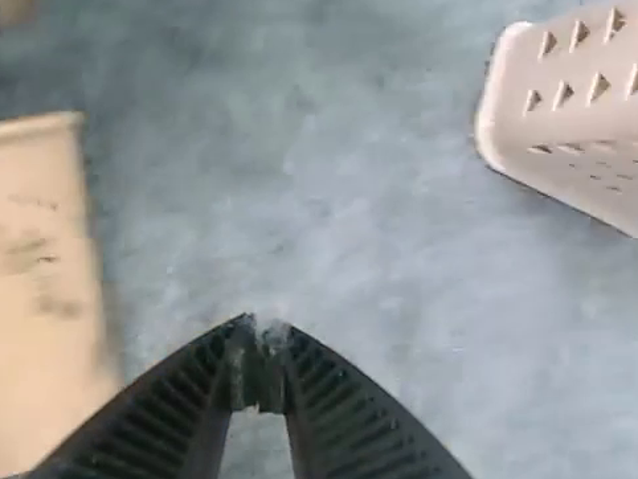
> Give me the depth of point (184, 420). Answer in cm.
Approx. 10.0 cm.
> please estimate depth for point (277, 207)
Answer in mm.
Approx. 246 mm.
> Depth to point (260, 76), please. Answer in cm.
Approx. 24.0 cm.
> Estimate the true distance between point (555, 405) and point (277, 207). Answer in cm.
Approx. 18.7 cm.
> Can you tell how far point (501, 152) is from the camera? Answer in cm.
Approx. 29.5 cm.
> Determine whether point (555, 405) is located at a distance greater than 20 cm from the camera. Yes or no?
Yes.
